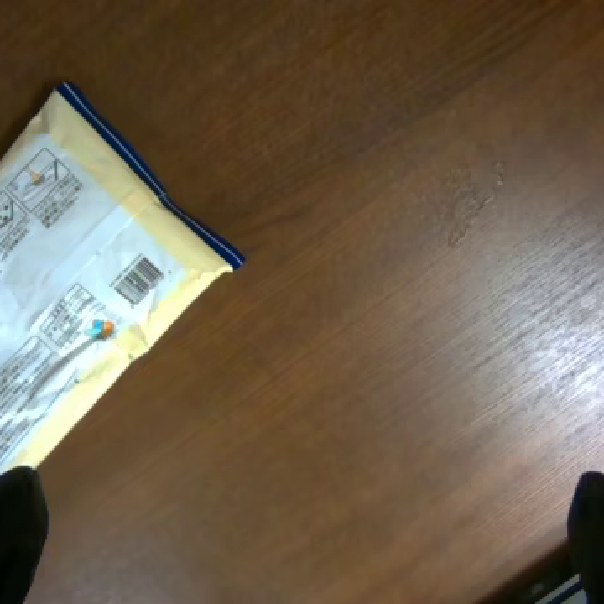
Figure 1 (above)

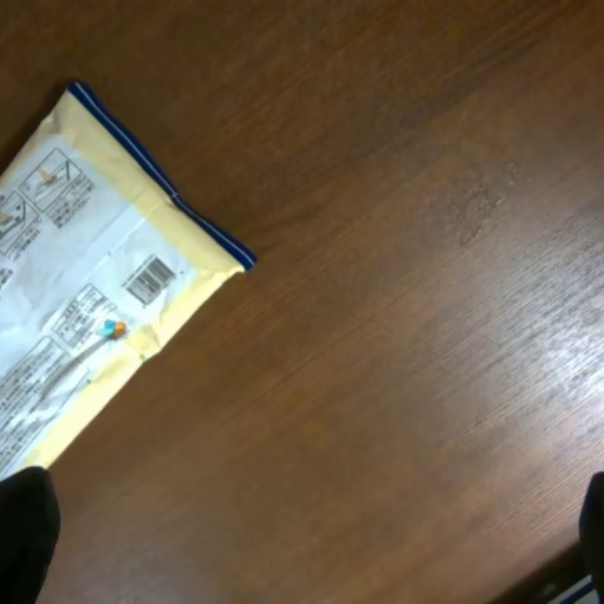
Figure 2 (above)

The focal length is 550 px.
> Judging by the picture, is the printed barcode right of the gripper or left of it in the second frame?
left
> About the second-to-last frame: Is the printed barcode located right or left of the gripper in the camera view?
left
